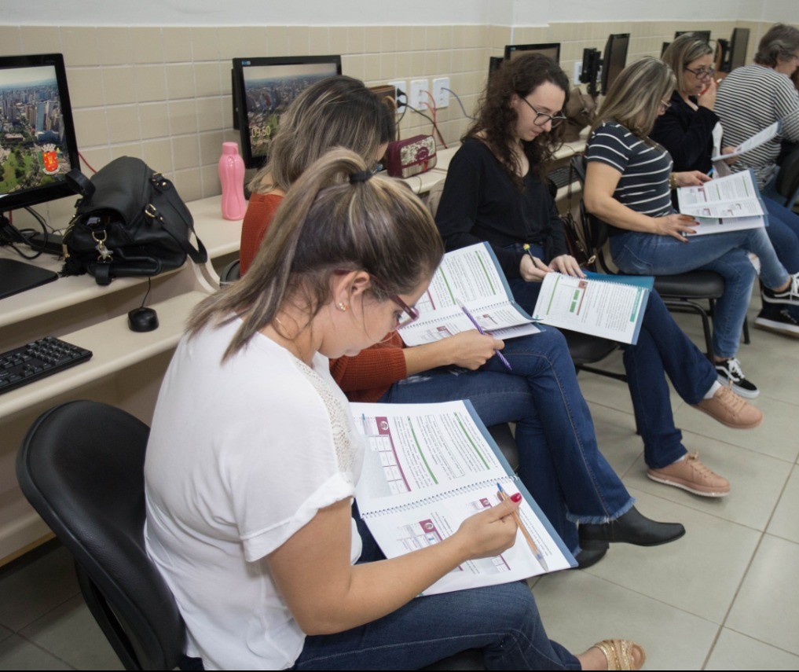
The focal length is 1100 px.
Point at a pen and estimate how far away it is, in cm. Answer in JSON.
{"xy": [523, 530], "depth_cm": 196.8}
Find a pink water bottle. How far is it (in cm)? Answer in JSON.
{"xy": [232, 182], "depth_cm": 288.6}
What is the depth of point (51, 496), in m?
1.713
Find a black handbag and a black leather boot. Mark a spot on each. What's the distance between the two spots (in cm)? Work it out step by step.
Black handbag: at (129, 224), depth ≈ 238.7 cm
Black leather boot: at (629, 531), depth ≈ 251.5 cm
Difference across the image ≈ 130.9 cm
Depth difference = 251.5 − 238.7 = 12.8 cm
Total distance = √(difference across the image² + depth difference²) = √(130.9² + 12.8²) = 131.5 cm
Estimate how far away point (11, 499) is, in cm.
264.2
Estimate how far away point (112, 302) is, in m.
2.775
